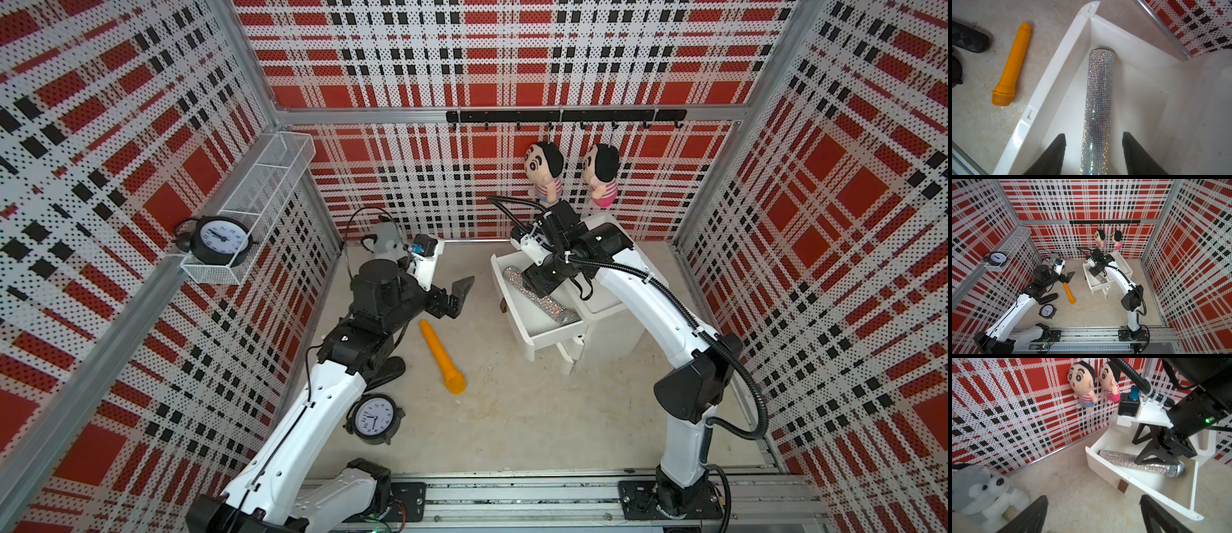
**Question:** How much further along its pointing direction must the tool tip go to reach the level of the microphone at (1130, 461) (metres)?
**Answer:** 0.171 m

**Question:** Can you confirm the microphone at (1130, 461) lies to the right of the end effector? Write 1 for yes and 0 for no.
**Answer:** 1

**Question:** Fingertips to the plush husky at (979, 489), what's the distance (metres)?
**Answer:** 0.333 m

